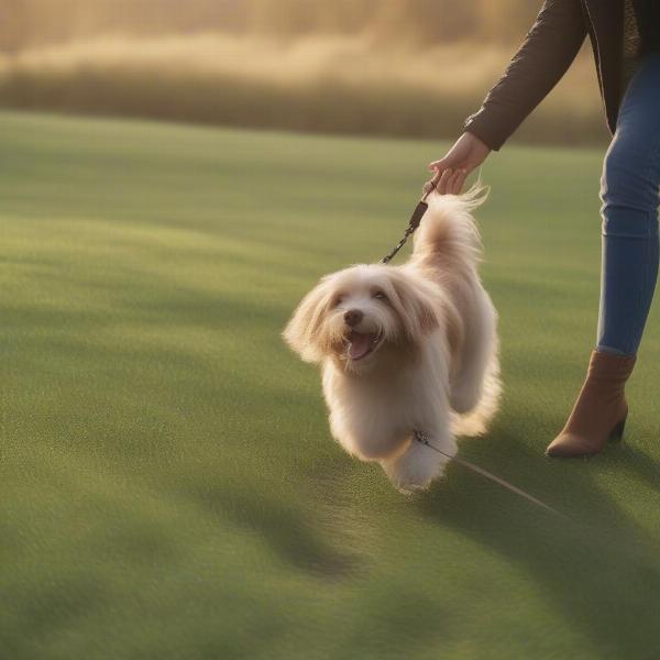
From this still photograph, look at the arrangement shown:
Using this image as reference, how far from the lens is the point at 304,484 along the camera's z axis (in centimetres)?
246

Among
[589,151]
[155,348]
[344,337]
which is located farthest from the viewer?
[589,151]

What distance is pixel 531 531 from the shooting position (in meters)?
2.22

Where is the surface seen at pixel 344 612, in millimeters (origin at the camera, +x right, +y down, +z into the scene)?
(24, 456, 1839)

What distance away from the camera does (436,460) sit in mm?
2467

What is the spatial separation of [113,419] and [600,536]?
1.23 meters

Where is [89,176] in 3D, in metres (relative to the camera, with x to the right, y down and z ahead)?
(-1.97, -1.26, 9.34)

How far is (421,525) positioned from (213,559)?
1.46ft

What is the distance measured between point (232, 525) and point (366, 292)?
59cm

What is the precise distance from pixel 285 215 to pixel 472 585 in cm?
561

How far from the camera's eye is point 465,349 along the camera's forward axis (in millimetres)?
2982

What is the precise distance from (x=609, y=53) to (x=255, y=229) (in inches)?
159

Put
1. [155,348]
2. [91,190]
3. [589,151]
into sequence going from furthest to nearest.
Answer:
[589,151] → [91,190] → [155,348]

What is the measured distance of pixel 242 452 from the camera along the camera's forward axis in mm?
2631

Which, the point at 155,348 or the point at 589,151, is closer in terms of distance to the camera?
the point at 155,348

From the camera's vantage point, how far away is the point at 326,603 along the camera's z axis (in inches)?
73.6

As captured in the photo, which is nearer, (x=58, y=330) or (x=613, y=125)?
(x=613, y=125)

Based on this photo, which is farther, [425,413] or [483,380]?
[483,380]

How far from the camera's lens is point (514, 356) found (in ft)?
12.1

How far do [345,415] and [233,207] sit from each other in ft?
17.5

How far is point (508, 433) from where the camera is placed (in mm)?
2902

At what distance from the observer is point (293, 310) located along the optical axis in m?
4.24

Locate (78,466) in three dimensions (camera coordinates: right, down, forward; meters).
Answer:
(-0.54, 0.30, 2.46)
